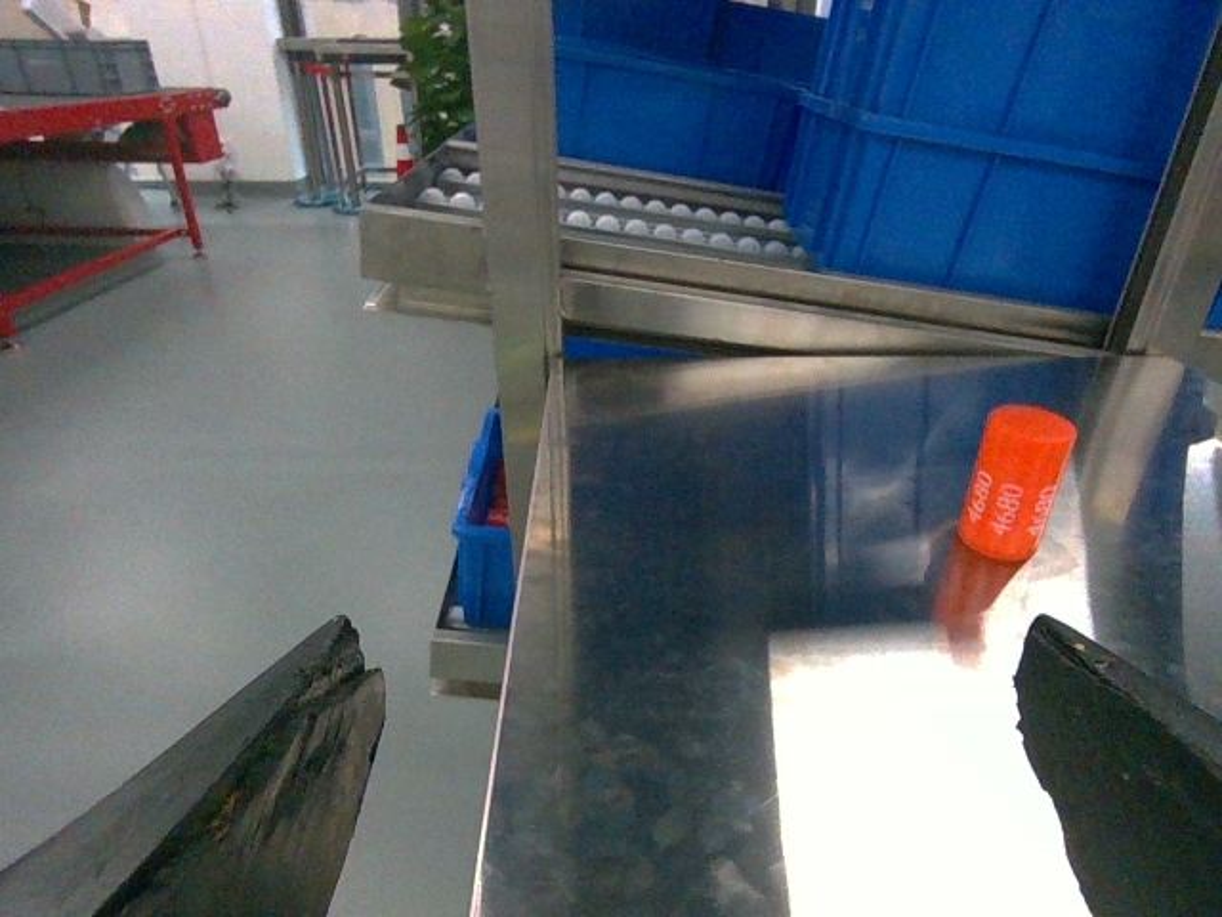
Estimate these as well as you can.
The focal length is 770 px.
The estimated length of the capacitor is 95 millimetres.
